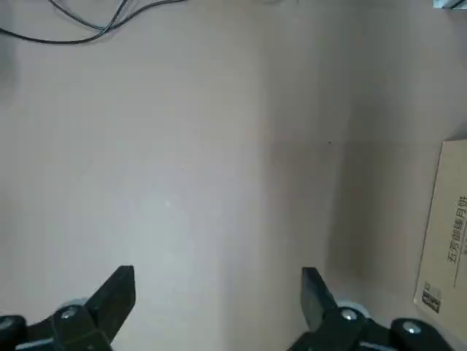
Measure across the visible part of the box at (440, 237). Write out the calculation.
Physical span ≈ 31.7 cm
Edges: (440, 156), (440, 323)
Apparent span = 323 - 156 = 167 px
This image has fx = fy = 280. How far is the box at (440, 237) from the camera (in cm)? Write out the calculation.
Distance from the camera = focal length * physical span / apparent span = 280 * 31.7 / 167 = 53.1 cm
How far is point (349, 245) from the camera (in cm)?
58.0
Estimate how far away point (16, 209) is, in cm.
56.8
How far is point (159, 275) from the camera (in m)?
0.58
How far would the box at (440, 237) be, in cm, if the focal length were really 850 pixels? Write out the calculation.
Distance from the camera = focal length * physical span / apparent span = 850 * 31.7 / 167 = 161.3 cm
